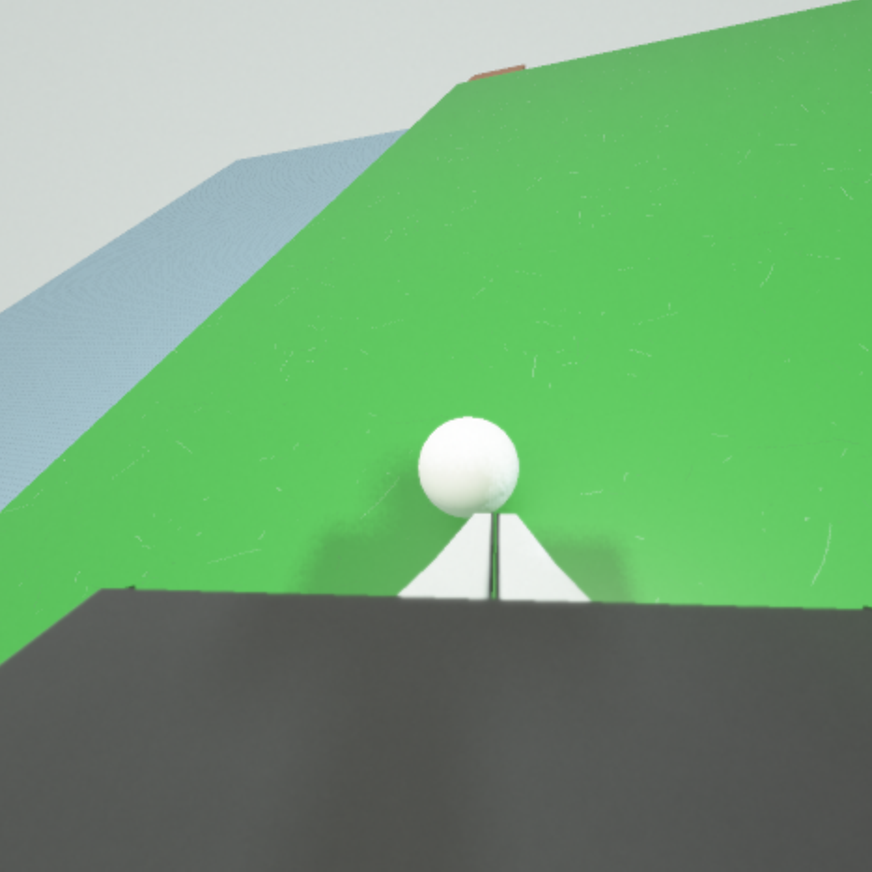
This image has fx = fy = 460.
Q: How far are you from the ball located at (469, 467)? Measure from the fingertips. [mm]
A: 42 mm.
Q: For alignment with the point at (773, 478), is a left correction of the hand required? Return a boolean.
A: False
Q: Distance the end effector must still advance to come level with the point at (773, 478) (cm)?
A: 5.1 cm.
